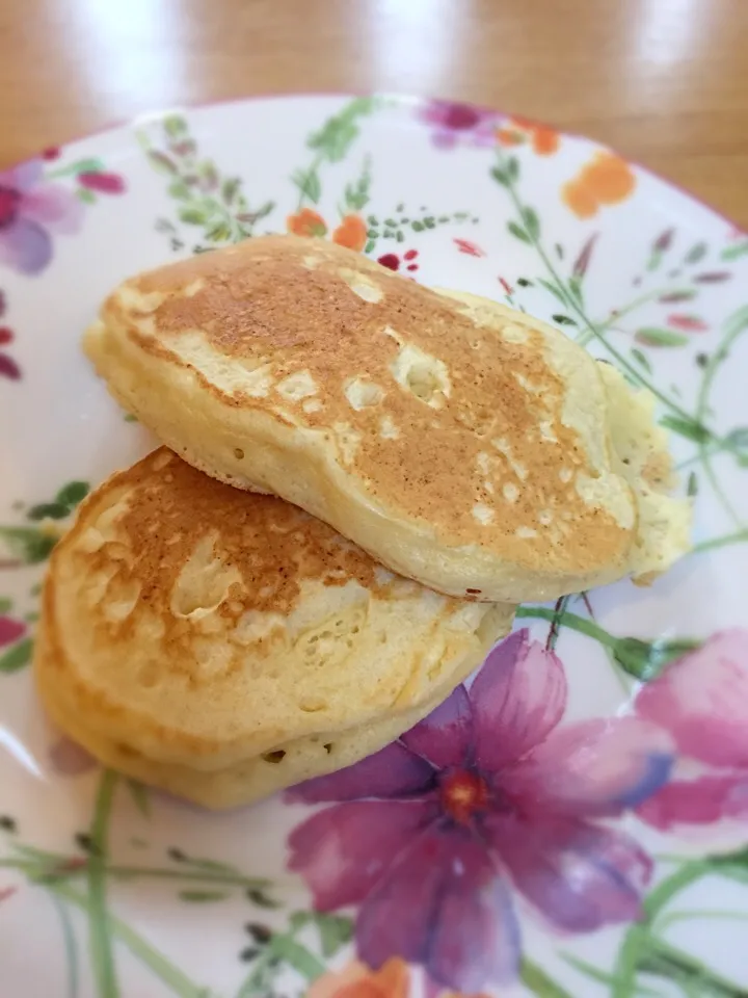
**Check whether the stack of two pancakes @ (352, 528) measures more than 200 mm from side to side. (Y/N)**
N

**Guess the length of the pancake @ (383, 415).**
112 mm

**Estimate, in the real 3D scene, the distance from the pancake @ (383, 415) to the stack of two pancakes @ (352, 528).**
21 mm

